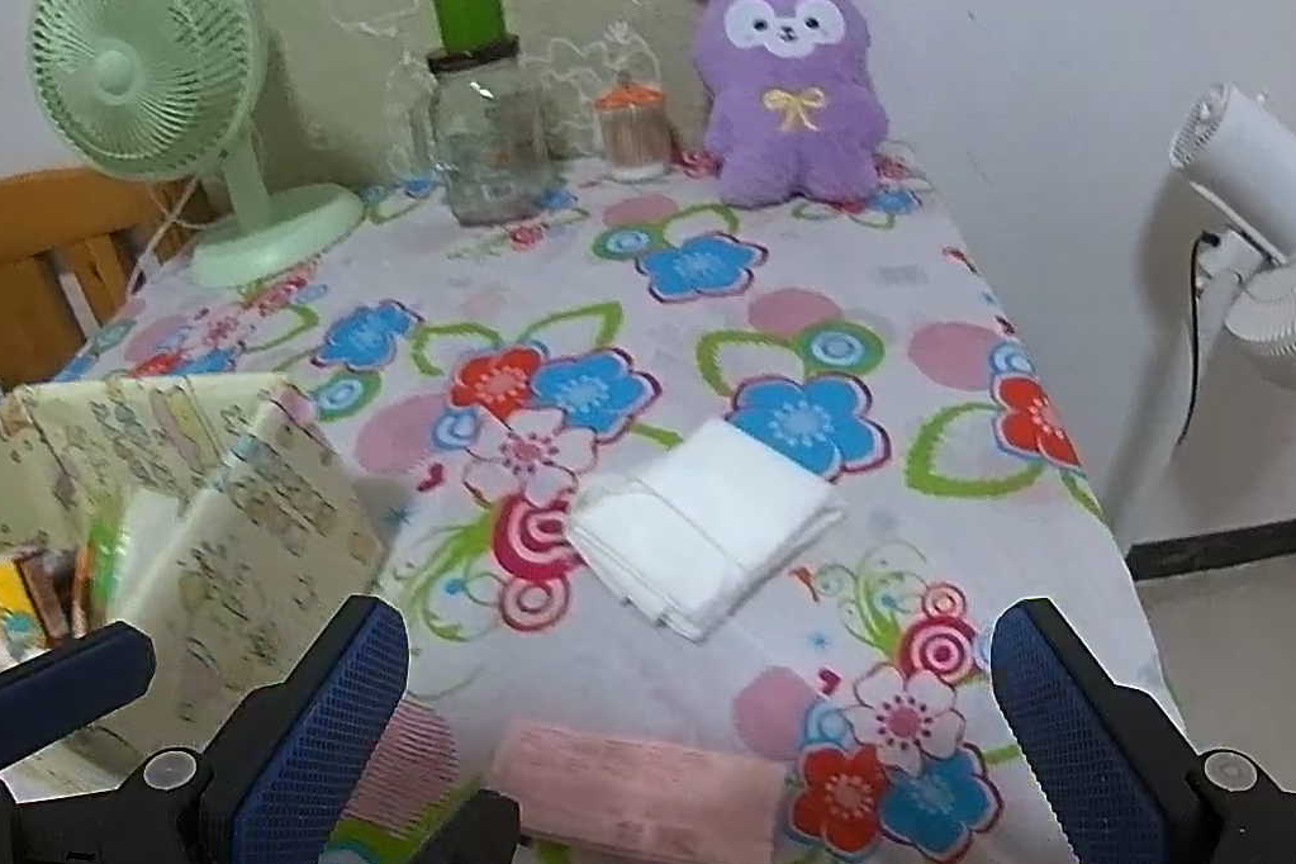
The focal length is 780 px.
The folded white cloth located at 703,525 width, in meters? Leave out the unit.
0.087

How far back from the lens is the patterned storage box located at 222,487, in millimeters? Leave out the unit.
213

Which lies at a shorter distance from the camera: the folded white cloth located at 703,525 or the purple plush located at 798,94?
folded white cloth

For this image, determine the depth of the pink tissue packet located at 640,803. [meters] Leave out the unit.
0.213

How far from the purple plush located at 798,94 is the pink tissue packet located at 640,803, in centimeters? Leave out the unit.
47.7

